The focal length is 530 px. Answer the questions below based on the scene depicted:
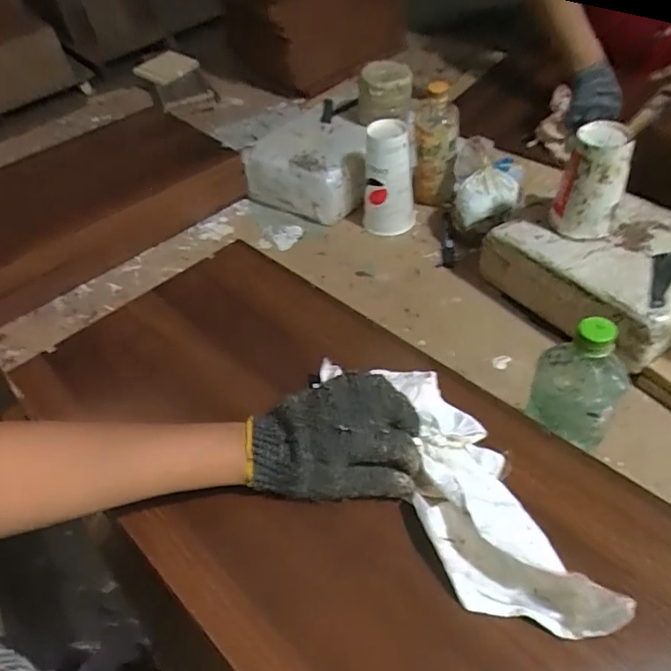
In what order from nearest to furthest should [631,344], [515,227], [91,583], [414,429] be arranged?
[414,429] < [631,344] < [515,227] < [91,583]

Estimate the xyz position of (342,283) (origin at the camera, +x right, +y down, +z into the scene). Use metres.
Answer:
(0.011, -0.078, 0.787)

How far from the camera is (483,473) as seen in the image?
17.41 inches

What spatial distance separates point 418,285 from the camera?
2.533 feet

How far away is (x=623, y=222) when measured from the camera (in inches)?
26.70

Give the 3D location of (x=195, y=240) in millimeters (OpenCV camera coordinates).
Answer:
(-235, -160, 888)

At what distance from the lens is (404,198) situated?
797mm

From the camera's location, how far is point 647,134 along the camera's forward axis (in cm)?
73.8

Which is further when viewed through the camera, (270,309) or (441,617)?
(270,309)

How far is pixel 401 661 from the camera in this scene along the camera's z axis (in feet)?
1.197

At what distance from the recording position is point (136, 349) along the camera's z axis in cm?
61.3

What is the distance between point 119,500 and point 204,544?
8.1 centimetres

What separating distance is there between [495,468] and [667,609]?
14.9cm

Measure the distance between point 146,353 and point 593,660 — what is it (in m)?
0.508

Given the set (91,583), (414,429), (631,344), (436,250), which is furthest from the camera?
(91,583)

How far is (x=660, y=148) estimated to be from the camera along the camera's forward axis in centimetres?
73.9

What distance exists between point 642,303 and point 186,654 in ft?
1.950

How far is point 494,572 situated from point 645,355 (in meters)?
0.360

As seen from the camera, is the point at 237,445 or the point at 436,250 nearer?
the point at 237,445

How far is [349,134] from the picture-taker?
84.4 centimetres

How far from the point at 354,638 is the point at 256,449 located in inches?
6.10

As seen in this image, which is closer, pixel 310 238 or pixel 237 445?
pixel 237 445

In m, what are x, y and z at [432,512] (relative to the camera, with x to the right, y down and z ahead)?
(0.075, 0.136, 0.408)
